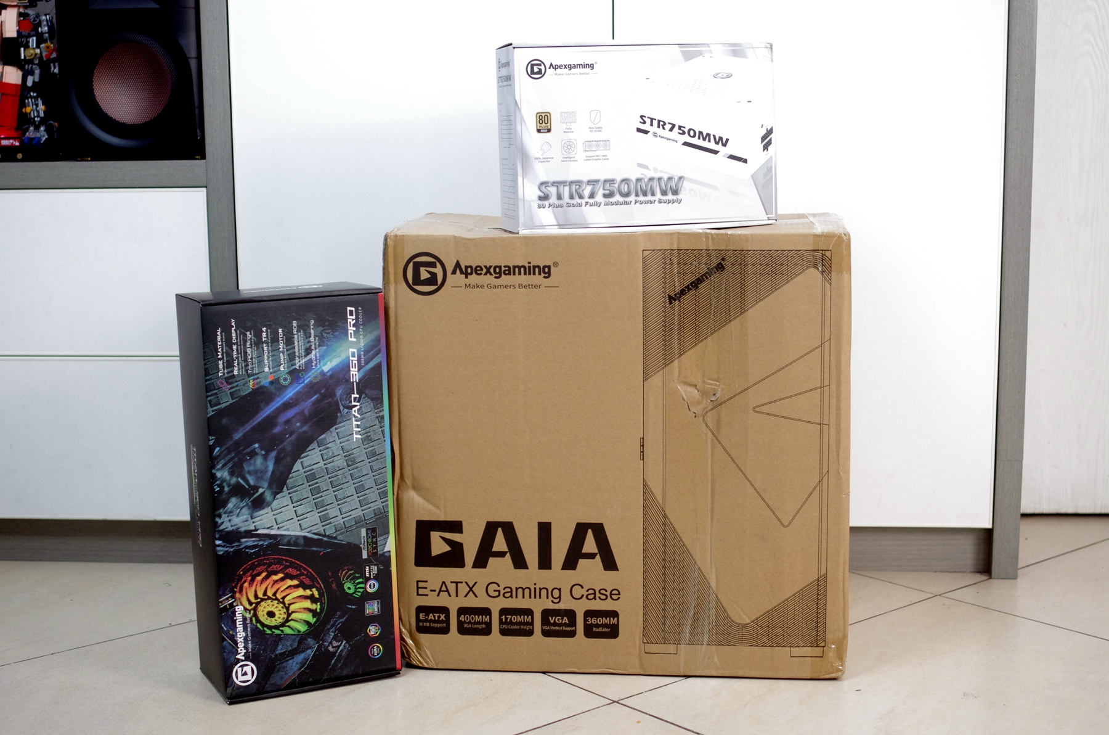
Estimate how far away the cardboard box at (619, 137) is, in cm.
192.1
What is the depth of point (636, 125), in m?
1.875
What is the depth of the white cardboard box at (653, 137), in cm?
192.1
